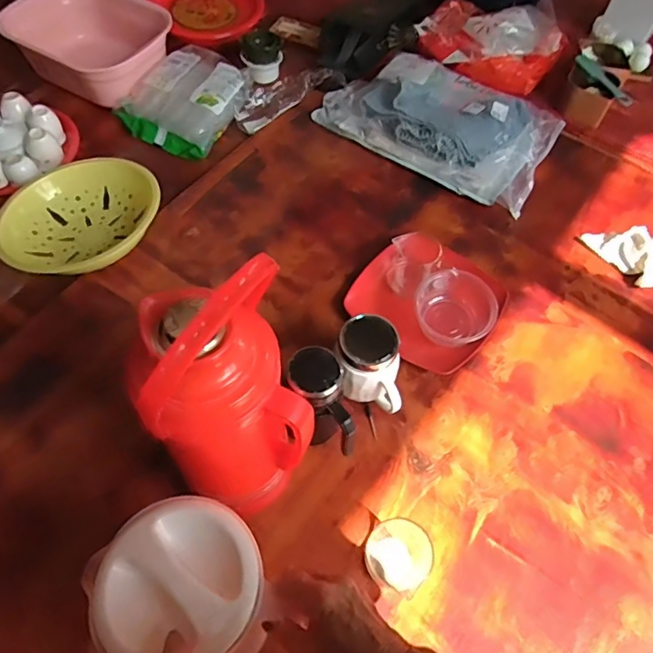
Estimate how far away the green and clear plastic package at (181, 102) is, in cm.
101.2
